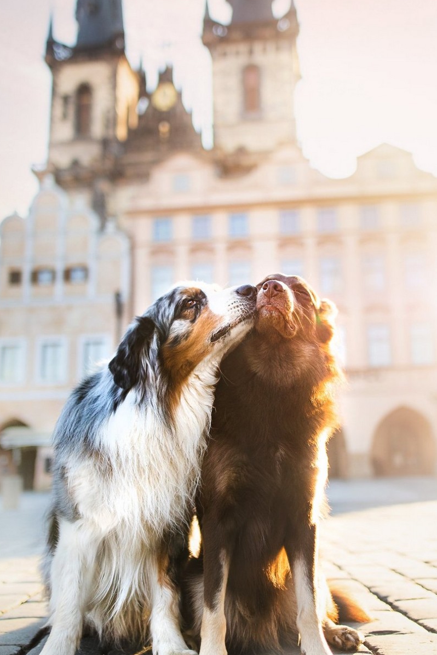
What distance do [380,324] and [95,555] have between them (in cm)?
2276

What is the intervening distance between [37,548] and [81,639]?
4018 mm

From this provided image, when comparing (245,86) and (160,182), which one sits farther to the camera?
(245,86)

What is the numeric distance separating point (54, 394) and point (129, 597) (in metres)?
21.8

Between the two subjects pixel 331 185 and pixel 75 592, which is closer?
pixel 75 592

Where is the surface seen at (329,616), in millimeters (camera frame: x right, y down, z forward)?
(471, 1226, 2680)

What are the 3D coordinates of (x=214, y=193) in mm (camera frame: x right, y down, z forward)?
(-138, -5527, 25920)

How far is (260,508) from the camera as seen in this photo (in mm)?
2331

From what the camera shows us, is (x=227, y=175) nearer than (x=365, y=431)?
No

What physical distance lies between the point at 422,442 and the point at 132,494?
2398cm

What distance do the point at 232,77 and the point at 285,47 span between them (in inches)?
143

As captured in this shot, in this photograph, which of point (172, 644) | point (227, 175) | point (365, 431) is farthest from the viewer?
point (227, 175)

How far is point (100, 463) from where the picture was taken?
249 centimetres

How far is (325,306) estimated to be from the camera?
2.82m

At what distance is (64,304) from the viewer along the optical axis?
24432mm

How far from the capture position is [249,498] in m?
2.33

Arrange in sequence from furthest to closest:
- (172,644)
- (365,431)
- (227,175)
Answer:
(227,175), (365,431), (172,644)

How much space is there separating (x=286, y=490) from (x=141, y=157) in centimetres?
3956

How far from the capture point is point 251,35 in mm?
37972

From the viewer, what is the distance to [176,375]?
2.57 metres

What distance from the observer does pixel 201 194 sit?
25922 mm

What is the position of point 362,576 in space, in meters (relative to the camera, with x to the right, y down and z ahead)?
(0.95, 1.63, 4.13)

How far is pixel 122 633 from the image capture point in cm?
270
